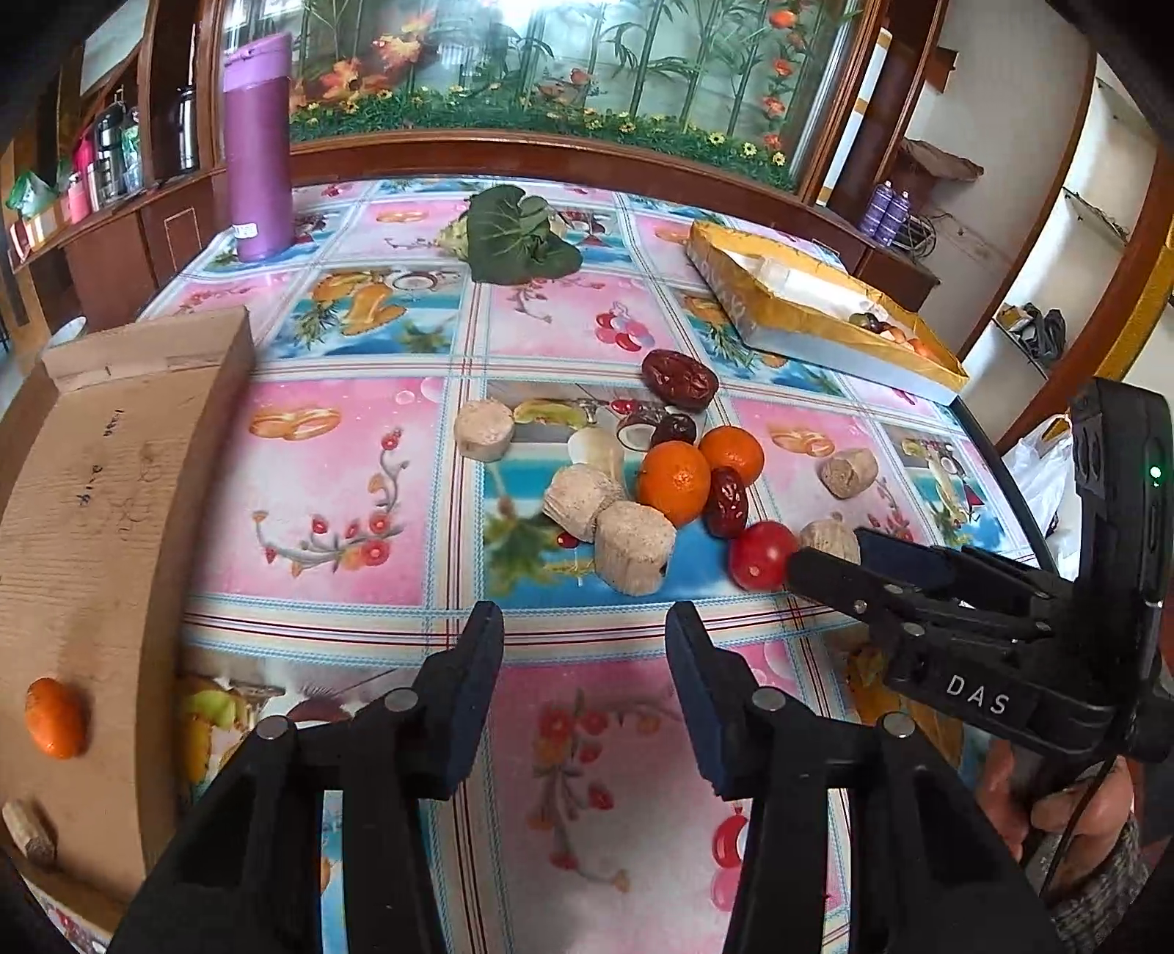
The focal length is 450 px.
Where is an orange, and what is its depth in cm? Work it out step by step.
Pixel: (674, 472)
Edges: (643, 459), (706, 500)
Size in the image = √((706 - 643)² + (500 - 459)²) = 75 px
Actual size ≈ 3.0 cm
Distance = focal length · actual size / size in the image = 450 · 3.0 / 75 = 18.0 cm
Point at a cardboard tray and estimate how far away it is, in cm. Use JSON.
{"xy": [772, 323], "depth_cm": 28.6}
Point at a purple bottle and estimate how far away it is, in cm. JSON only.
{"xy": [882, 194], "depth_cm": 96.6}
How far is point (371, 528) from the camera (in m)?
0.17
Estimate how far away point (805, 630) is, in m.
0.18
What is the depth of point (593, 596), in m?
0.17
